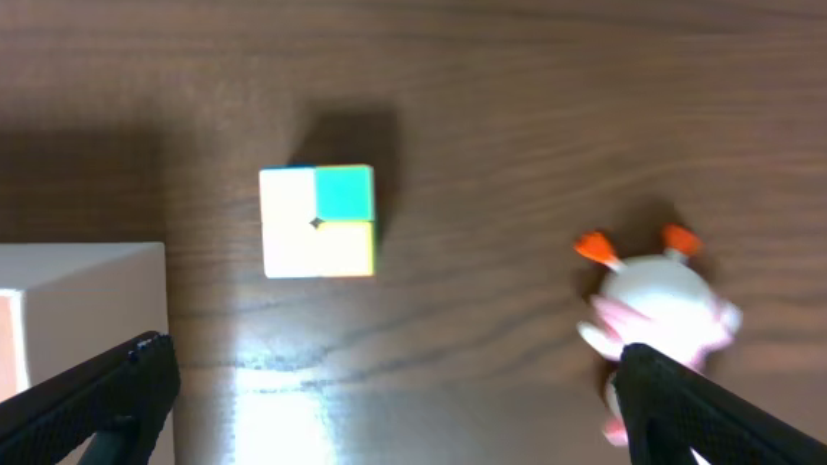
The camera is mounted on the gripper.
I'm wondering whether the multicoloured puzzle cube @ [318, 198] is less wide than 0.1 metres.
yes
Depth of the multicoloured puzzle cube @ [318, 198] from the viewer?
0.212 metres
